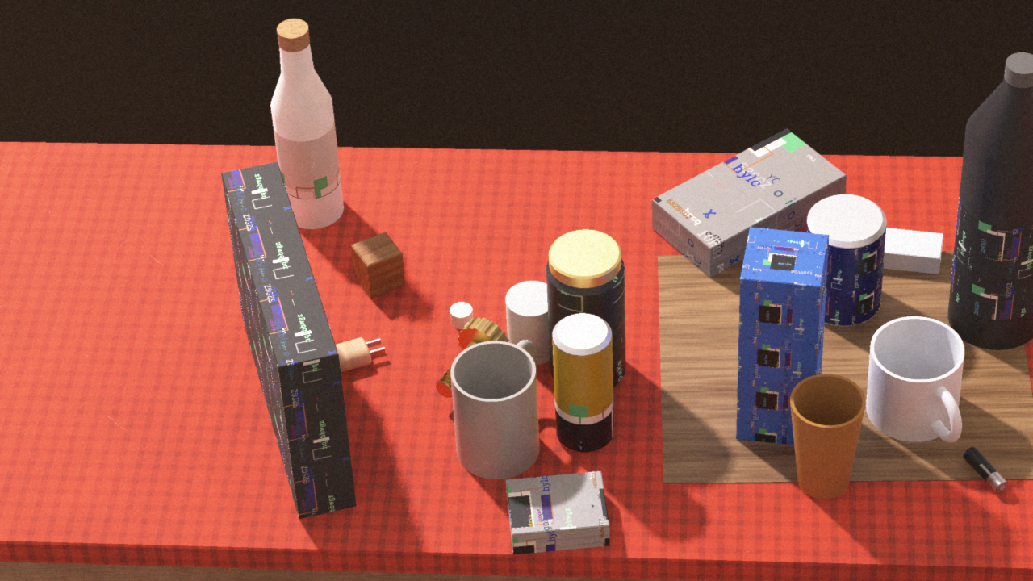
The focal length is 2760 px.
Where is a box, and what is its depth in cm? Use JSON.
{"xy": [290, 340], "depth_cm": 236.7}
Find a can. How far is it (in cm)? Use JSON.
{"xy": [583, 382], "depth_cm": 245.5}
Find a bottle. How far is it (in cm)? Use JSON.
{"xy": [305, 132], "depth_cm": 267.2}
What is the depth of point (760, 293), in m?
2.394
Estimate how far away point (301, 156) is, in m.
2.693
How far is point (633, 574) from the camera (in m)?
2.442
